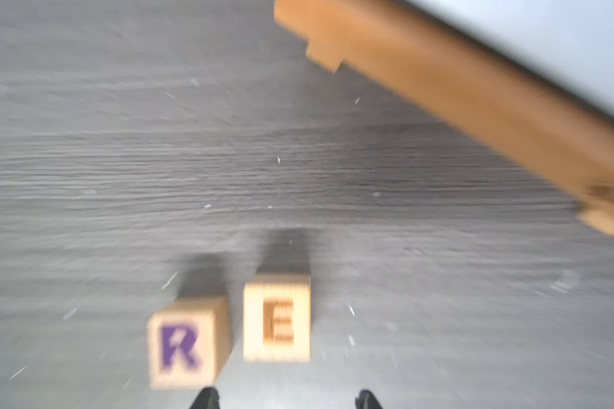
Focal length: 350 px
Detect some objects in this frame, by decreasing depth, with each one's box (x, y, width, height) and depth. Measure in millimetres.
wooden letter block: [148, 296, 83, 92], 161 mm
wooden letter block: [244, 274, 67, 87], 160 mm

